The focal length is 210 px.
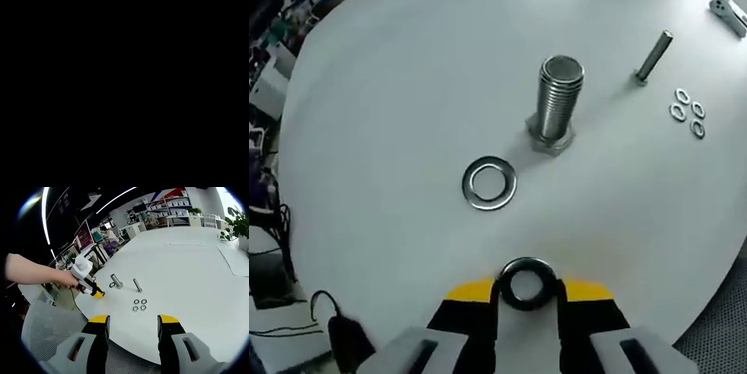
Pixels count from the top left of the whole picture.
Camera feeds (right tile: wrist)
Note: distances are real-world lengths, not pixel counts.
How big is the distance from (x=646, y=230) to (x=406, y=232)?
0.171 meters

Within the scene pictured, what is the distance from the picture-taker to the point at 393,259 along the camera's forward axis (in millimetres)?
139

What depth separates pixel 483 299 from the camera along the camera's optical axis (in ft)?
0.280

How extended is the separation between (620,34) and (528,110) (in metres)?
0.154

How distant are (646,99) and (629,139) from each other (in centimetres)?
5.0

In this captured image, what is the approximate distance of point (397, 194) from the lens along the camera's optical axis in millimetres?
148

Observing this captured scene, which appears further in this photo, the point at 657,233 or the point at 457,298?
the point at 657,233

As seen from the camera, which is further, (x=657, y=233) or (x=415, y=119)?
(x=415, y=119)

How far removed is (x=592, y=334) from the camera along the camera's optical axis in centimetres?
5.7

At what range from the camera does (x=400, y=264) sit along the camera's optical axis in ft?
0.452

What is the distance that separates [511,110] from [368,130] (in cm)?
13.5

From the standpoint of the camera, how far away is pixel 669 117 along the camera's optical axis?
0.422 ft

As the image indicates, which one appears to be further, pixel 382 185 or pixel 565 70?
pixel 382 185

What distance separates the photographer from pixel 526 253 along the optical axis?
0.417ft

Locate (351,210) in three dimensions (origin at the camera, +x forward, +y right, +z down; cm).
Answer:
(15.3, -13.2, 2.0)

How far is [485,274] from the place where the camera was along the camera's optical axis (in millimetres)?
128

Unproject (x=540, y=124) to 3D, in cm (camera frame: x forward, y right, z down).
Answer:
(11.7, 2.4, -3.7)
